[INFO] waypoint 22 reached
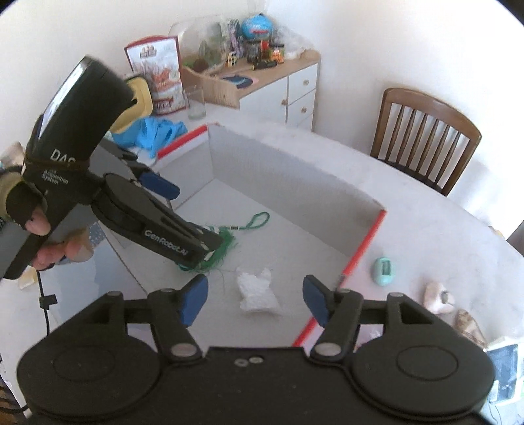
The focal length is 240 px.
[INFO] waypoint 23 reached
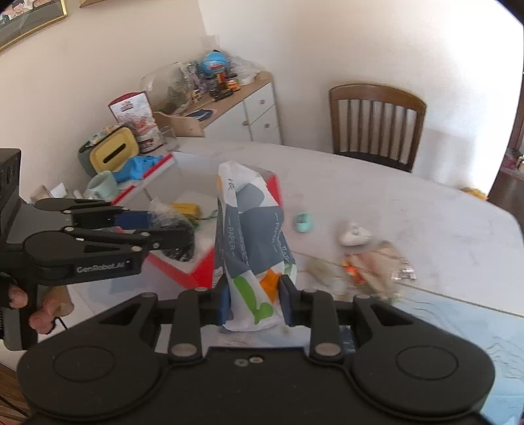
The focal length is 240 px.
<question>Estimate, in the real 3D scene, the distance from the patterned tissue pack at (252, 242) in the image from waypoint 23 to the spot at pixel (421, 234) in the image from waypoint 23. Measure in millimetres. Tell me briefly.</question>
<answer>Just about 378 mm.</answer>
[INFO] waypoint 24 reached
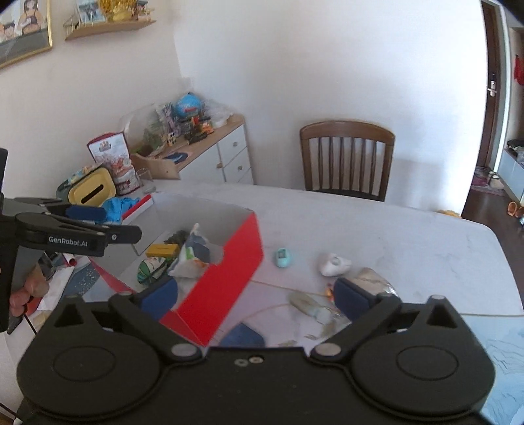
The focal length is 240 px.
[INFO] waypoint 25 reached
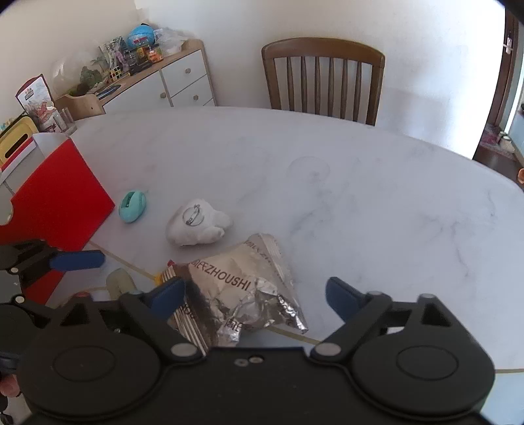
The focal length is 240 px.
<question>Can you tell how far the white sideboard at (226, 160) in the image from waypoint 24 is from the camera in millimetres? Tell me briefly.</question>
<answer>I'd say 1126 mm.</answer>
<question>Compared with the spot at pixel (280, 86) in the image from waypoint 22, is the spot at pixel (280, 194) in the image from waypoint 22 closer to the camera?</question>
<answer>Yes.</answer>
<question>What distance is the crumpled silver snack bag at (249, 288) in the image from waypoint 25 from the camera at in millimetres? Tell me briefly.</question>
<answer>138 mm from the camera.</answer>
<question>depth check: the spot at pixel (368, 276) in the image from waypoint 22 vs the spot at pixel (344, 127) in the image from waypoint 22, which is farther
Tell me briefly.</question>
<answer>The spot at pixel (344, 127) in the image from waypoint 22 is farther.</answer>
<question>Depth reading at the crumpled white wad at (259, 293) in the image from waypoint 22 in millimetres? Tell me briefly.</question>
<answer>Maybe 269 mm.</answer>
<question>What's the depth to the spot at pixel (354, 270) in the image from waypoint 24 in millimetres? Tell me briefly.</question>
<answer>It's roughly 405 mm from the lens.</answer>
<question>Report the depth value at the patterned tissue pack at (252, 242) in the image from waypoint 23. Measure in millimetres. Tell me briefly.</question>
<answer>Looks like 144 mm.</answer>
